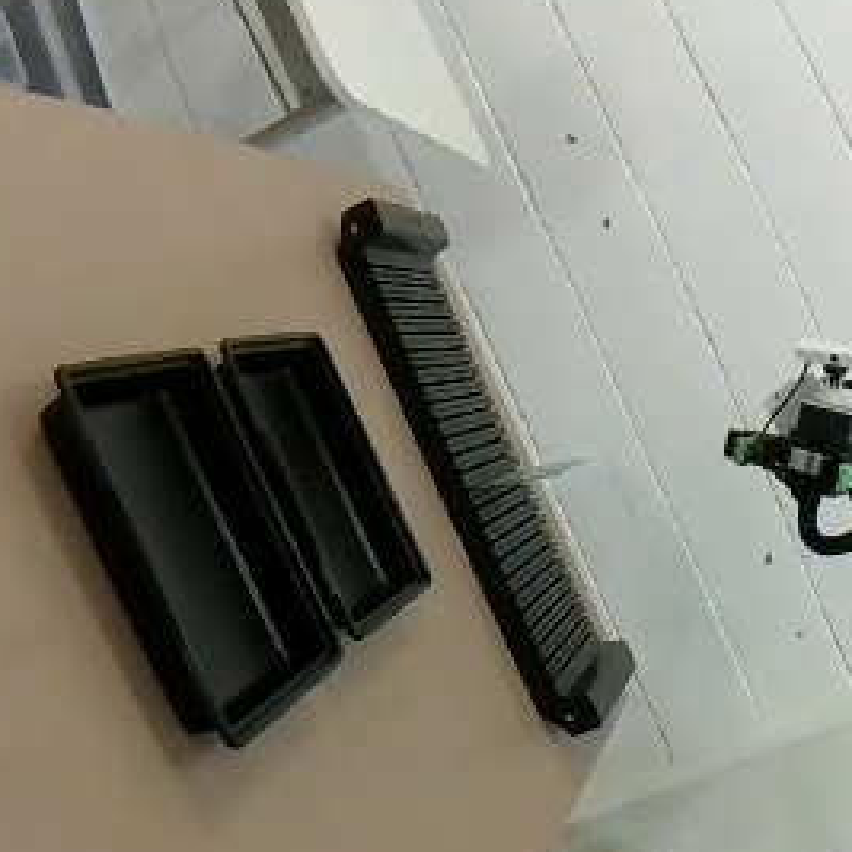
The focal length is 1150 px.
The span of the tray seen at (193,540) along its longest direction is 18.8 centimeters.
Looking through the camera, the tray seen at (193,540) is about 57.3 centimeters away.
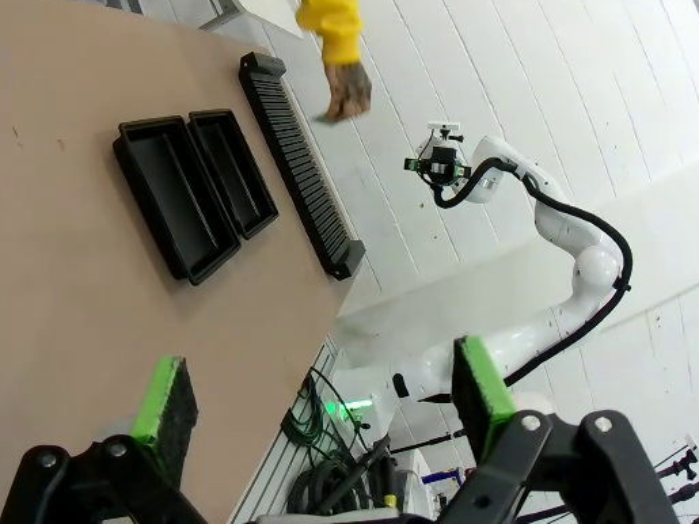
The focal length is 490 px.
Looking through the camera, the tray seen at (162,163) is about 56.6 centimeters away.
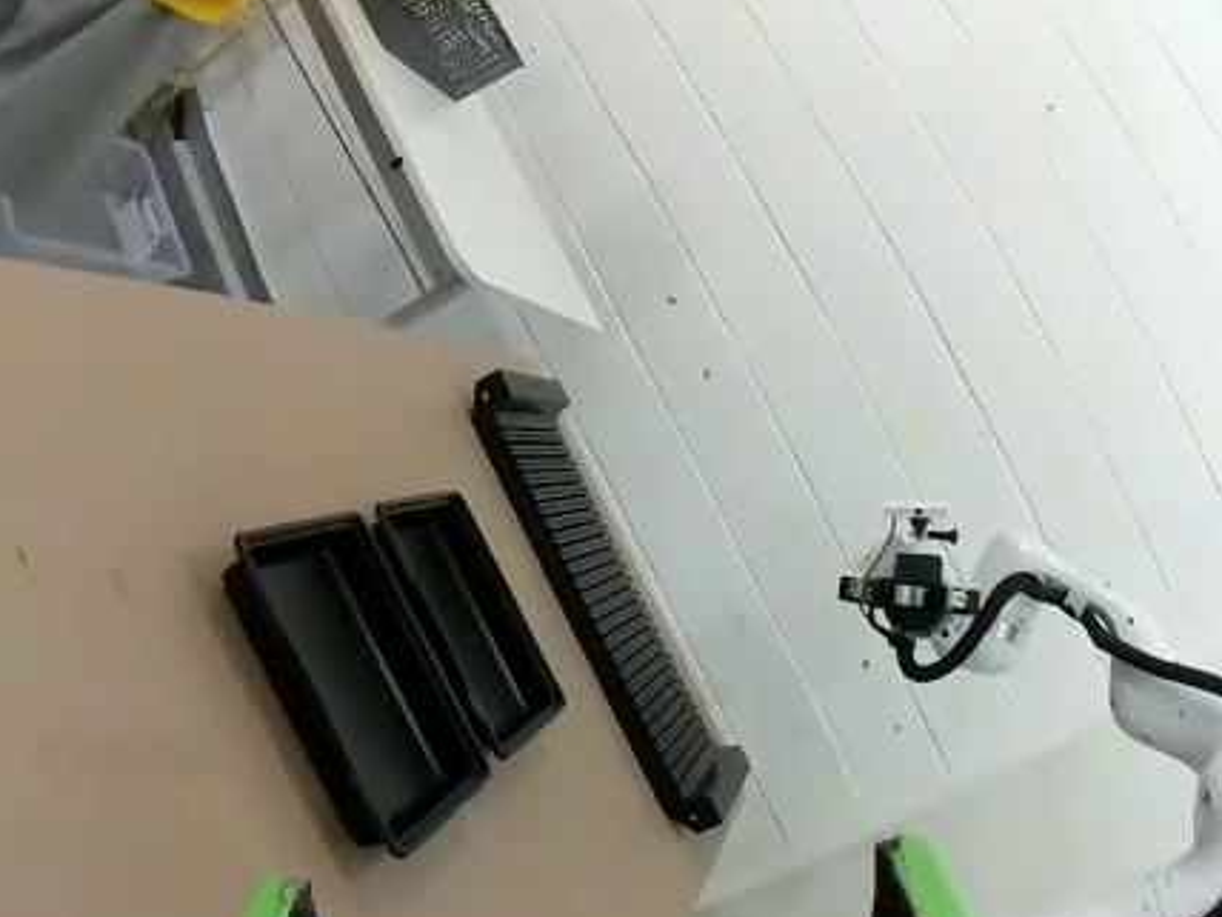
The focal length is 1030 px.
Looking through the camera, the tray seen at (361,687) is about 59.6 centimeters away.
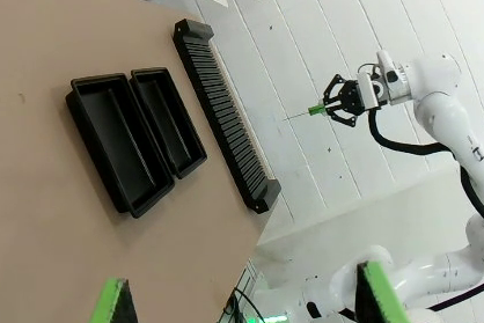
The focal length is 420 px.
Looking through the camera, the tray seen at (121,142) is about 57.3 centimeters away.
